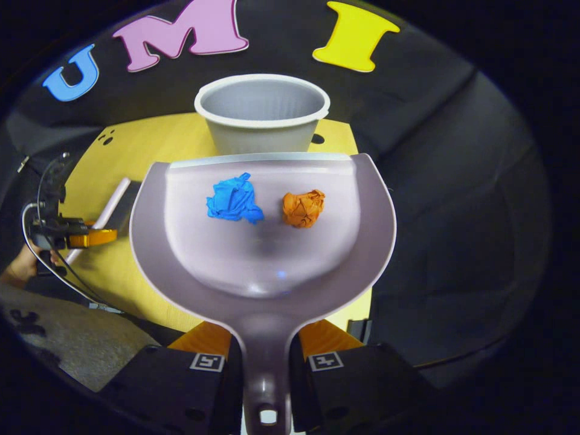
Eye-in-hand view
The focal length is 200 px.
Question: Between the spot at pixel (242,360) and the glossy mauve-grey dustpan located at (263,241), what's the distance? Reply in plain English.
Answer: Approximately 11.3 centimetres.

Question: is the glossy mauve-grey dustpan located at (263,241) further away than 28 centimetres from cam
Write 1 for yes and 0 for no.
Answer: 0

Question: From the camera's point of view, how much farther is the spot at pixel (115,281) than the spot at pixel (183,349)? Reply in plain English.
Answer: The gap is 15.1 centimetres.

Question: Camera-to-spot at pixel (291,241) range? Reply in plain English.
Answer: Approximately 16.7 centimetres.

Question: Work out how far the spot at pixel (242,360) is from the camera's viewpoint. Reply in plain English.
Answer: 6.6 centimetres from the camera.

